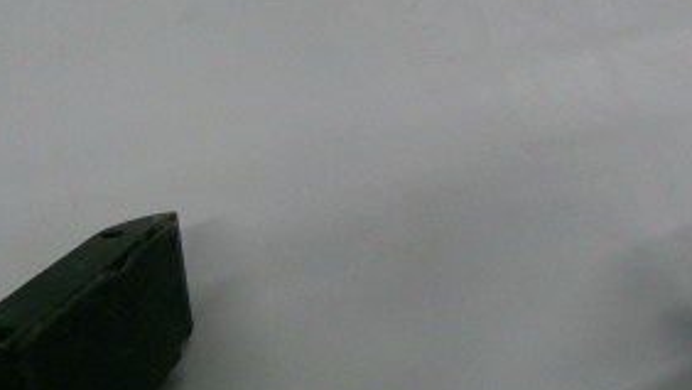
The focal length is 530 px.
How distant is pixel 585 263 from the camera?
103mm

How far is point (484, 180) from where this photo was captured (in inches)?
4.44

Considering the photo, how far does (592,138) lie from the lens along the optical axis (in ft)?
0.378

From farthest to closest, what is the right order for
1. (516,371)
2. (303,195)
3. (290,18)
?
(290,18) > (303,195) > (516,371)

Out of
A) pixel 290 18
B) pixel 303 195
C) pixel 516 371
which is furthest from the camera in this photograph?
pixel 290 18

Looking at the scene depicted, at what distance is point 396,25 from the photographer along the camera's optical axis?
0.135 metres

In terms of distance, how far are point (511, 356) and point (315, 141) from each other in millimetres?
62

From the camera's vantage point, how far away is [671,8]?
130mm

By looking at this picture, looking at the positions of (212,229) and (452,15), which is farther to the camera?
(452,15)

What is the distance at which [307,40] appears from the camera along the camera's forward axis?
0.443 feet

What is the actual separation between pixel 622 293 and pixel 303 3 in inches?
4.08

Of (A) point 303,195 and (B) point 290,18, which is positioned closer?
(A) point 303,195

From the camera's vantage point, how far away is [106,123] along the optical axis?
5.07 inches

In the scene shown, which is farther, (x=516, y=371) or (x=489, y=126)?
(x=489, y=126)

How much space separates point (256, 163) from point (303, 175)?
0.011m

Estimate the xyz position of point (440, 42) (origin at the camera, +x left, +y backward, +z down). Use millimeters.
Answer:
(-24, -131, -38)

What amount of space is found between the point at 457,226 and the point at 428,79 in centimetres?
3.9

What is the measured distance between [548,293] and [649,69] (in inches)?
2.50

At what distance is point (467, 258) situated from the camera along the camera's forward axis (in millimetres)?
105

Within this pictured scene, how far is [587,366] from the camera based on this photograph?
3.69 inches

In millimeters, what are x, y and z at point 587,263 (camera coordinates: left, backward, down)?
(-48, -102, 14)

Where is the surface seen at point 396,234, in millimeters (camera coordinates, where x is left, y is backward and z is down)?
(-11, -109, 8)

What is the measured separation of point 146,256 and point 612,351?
0.082 m
